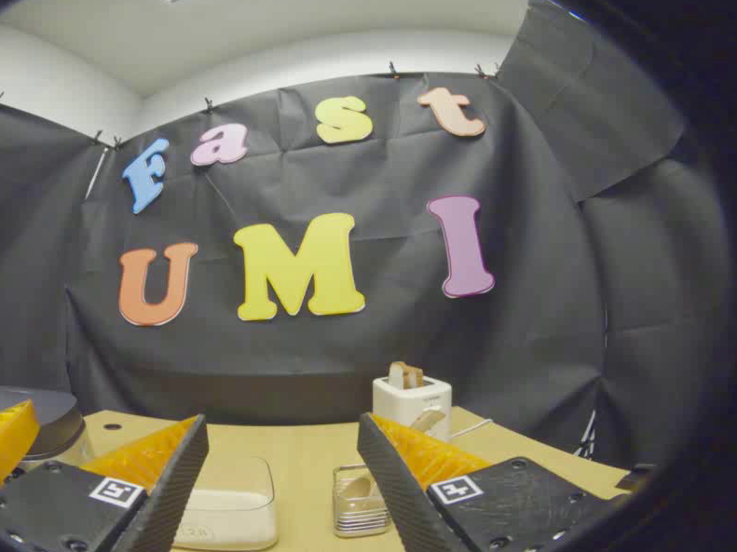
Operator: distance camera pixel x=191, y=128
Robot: approximately 99.2 centimetres
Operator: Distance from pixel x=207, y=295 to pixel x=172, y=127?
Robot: approximately 92.1 centimetres
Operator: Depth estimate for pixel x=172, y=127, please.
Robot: approximately 100.3 centimetres
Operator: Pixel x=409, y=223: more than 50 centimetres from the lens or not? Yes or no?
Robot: yes
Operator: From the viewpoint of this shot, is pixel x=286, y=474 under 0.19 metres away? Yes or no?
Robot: no
